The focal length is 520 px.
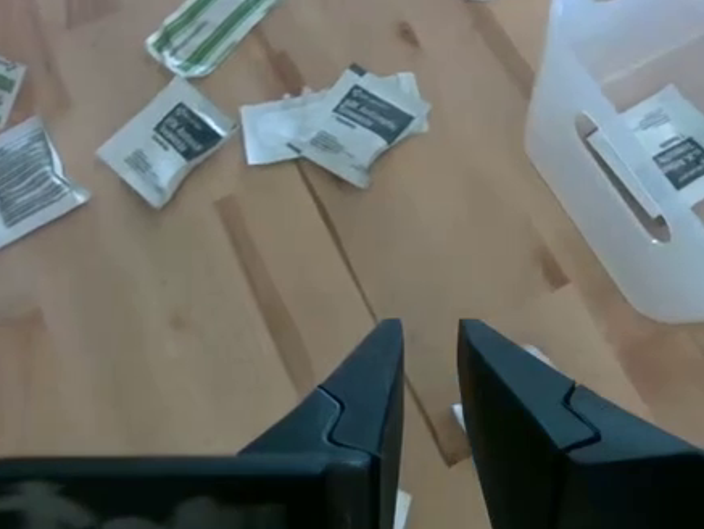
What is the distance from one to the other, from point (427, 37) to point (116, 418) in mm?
238

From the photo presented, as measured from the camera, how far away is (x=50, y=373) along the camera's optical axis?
0.238 m

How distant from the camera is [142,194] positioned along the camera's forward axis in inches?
10.12

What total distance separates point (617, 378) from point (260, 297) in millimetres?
162

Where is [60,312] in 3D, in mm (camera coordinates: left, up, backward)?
(131, -21, -246)

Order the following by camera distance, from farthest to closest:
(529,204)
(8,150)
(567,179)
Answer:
(8,150)
(529,204)
(567,179)

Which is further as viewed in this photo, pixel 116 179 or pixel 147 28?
pixel 147 28

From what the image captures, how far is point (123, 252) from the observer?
25.2 centimetres

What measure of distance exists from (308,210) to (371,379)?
0.595 ft

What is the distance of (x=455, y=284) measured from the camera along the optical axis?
0.778 feet

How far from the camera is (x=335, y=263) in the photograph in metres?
0.244

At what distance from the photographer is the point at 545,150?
23.1cm

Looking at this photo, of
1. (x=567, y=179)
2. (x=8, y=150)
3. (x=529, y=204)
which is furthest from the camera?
(x=8, y=150)

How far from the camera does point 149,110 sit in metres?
0.271

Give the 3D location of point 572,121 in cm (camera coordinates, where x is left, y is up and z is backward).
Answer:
(-8.5, 5.5, -19.5)

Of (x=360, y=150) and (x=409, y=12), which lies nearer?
(x=360, y=150)

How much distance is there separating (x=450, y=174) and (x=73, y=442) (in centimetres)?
20.4

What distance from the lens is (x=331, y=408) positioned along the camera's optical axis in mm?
68

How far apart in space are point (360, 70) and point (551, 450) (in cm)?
24.4

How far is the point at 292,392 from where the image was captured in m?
0.229

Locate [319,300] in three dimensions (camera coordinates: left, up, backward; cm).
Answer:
(1.4, -1.6, -23.9)

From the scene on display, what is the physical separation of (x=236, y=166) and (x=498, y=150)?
12.9 cm

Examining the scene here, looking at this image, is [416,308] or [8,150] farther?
[8,150]
